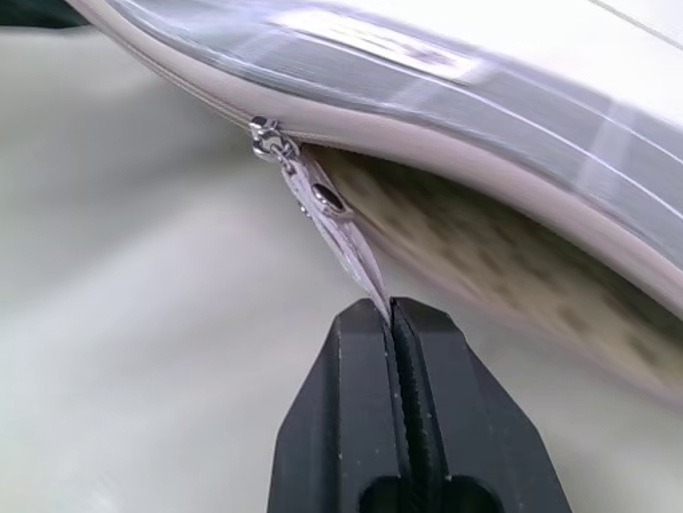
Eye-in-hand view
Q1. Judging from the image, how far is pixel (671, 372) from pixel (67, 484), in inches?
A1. 4.7 inches

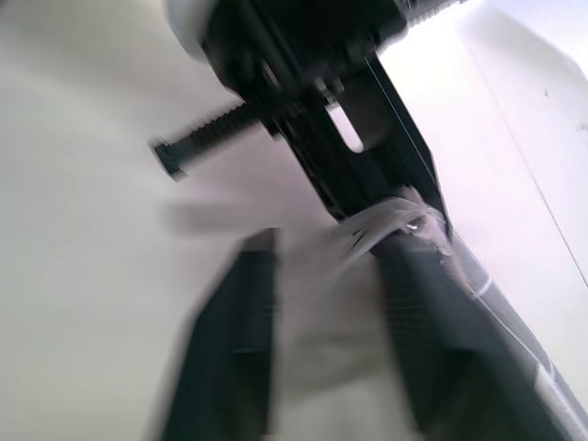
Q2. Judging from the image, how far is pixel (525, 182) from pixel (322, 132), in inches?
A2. 10.2 inches

